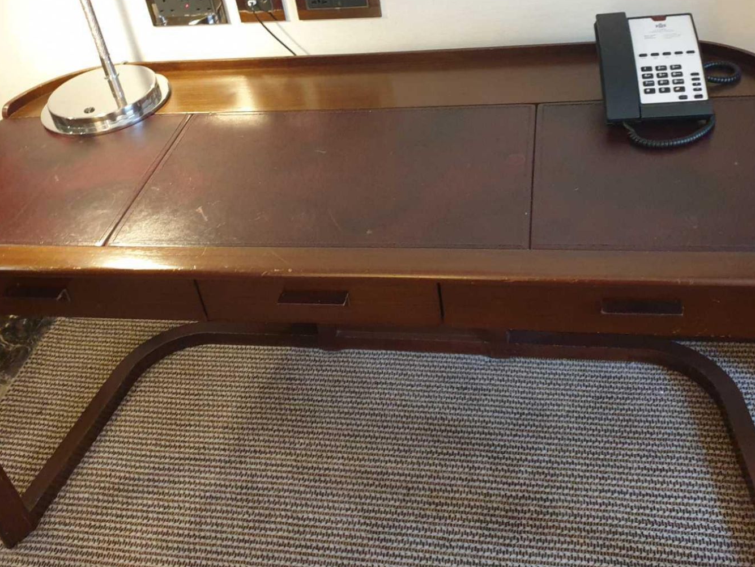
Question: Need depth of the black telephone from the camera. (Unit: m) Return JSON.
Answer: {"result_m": 1.60}

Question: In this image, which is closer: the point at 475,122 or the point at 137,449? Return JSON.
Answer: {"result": "point at 475,122"}

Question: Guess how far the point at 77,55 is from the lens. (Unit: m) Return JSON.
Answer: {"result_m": 2.04}

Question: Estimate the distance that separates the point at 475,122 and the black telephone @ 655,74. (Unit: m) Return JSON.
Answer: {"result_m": 0.28}

